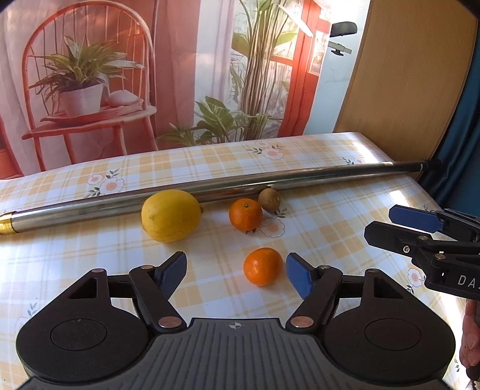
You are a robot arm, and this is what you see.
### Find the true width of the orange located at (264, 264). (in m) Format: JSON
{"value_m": 0.038}

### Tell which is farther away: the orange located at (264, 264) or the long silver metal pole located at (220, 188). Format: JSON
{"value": "long silver metal pole"}

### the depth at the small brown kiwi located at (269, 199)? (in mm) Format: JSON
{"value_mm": 269}

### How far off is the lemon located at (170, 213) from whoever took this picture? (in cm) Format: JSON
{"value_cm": 20.8}

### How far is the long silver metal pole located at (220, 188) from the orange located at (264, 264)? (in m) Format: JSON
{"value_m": 0.113}

